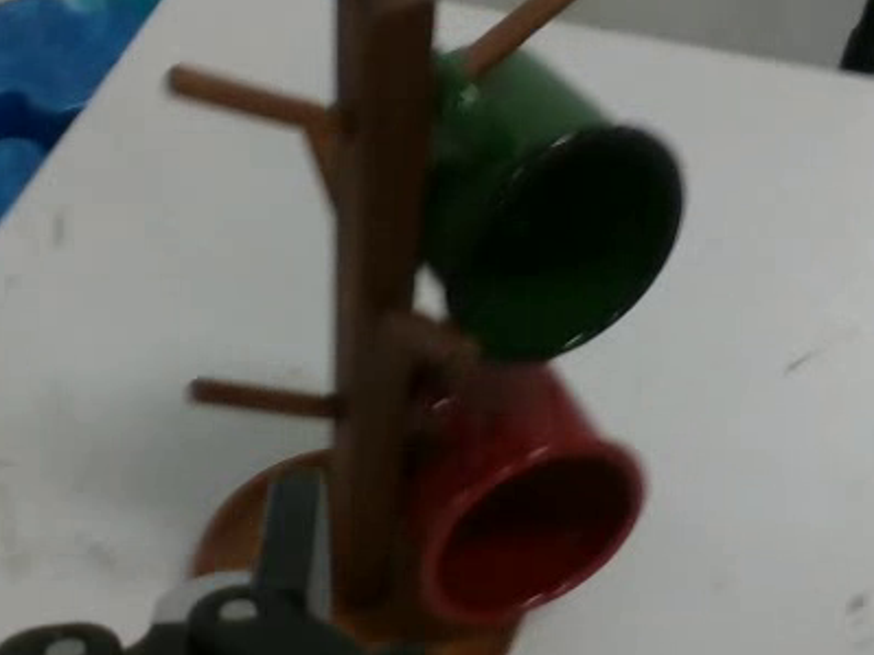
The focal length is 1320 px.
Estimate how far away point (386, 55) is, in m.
0.37
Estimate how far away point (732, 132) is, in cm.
82.3
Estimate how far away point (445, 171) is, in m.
0.41
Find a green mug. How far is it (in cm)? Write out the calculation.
Pixel: (550, 213)
Opposite edges: (539, 361), (566, 82)
Size in pixels = sqrt((566 - 539)^2 + (361 - 82)^2) = 280 px
True size ≈ 9.1 cm
Distance from the camera = focal length * true size / size in pixels = 1320 * 9.1 / 280 = 42.9 cm
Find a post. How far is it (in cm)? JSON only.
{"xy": [382, 301], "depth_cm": 43.6}
